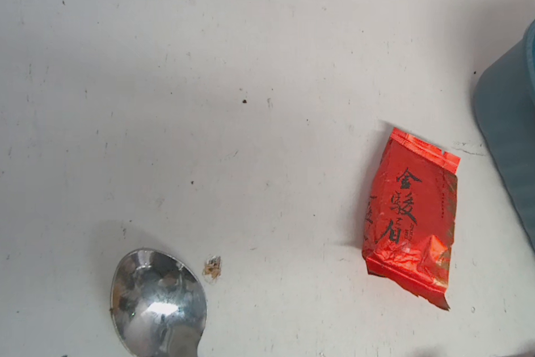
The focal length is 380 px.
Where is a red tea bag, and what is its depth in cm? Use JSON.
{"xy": [413, 193], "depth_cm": 23.1}
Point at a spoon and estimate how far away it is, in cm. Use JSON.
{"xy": [159, 302], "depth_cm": 16.1}
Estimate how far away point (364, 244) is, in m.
0.218
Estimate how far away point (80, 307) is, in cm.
16.4
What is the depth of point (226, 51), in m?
0.228
